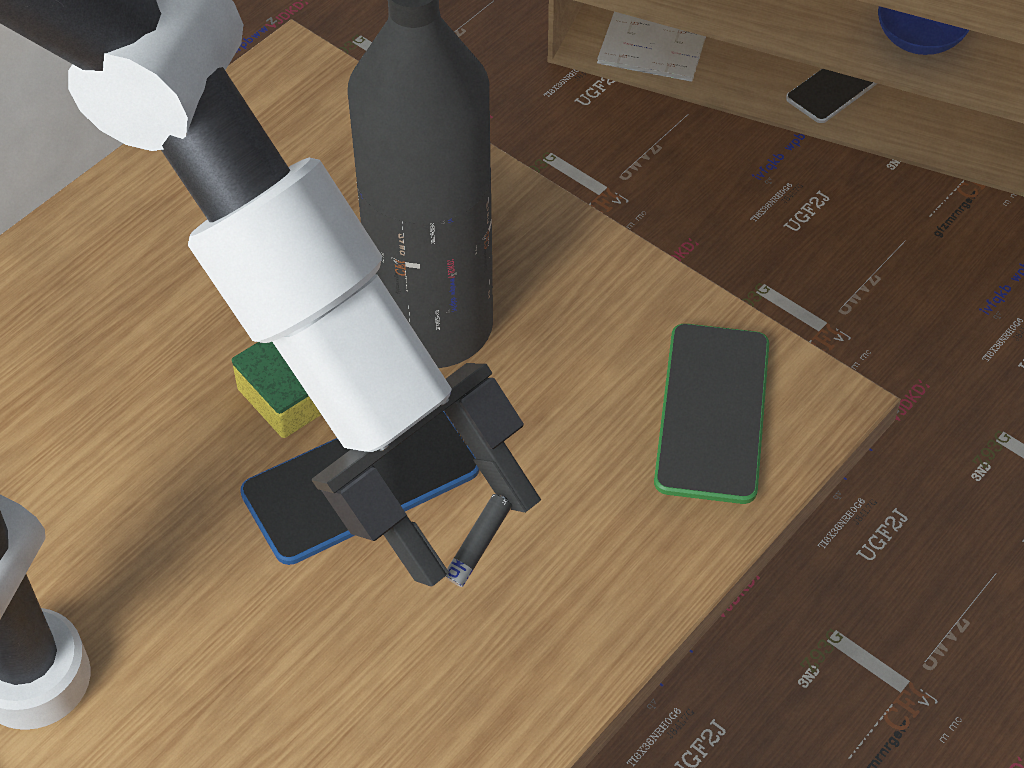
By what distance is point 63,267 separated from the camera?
1.339 m

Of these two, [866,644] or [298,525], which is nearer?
[298,525]

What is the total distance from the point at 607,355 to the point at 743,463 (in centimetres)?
13.2

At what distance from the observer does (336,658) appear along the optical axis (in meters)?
1.148

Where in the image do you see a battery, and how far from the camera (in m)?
[478,539], 0.819 m

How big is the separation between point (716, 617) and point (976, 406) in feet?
3.980

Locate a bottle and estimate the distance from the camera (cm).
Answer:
(427,176), 112.4 cm

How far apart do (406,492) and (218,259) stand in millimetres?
472

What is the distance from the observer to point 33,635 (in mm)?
1070

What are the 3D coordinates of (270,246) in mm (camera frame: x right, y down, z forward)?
(-100, -57, 751)

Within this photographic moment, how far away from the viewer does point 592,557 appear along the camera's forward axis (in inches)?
46.91

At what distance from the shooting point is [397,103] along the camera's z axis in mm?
1088

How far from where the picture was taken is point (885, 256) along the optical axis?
96.67 inches

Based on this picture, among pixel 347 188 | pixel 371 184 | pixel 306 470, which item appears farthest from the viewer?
pixel 347 188

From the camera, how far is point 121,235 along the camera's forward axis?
135.8 cm

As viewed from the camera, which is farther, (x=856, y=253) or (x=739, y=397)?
(x=856, y=253)

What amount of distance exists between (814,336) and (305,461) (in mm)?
1272

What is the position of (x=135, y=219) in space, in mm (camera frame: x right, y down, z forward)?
(-284, -124, 1367)

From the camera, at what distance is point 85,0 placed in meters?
0.709
